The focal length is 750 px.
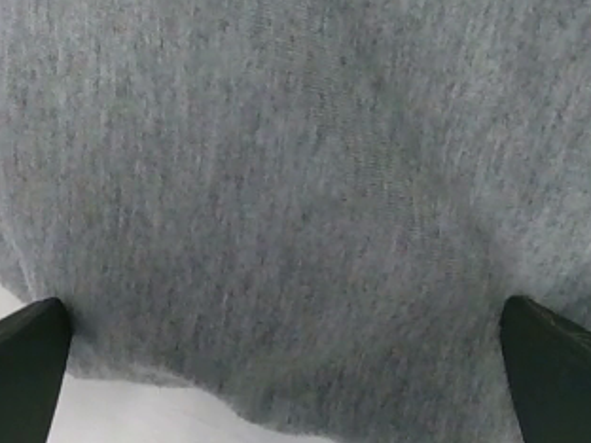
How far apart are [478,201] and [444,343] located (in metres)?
0.029

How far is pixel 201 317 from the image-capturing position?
0.486 ft

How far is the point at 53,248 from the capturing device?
149 millimetres

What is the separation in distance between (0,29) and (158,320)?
0.211ft

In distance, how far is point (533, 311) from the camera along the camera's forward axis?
13.4cm

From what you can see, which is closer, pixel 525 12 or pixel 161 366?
pixel 525 12

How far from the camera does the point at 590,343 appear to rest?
11.5 centimetres

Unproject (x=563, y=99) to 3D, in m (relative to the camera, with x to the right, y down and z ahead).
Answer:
(0.046, -0.021, 0.127)

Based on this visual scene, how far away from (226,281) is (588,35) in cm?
7.8

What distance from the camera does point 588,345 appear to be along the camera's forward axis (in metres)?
0.115

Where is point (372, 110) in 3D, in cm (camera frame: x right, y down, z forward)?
(1.4, -2.0, 13.4)

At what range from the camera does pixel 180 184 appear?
5.54 inches

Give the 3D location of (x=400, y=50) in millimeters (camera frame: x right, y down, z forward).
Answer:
(18, -30, 131)

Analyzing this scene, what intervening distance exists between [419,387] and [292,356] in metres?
0.026

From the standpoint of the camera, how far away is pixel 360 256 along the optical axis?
0.458 ft

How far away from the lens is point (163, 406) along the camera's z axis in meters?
0.192

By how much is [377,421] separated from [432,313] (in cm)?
2.7

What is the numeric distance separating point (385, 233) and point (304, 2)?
4.4 centimetres

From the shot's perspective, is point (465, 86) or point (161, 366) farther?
point (161, 366)

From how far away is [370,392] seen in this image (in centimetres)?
15.0
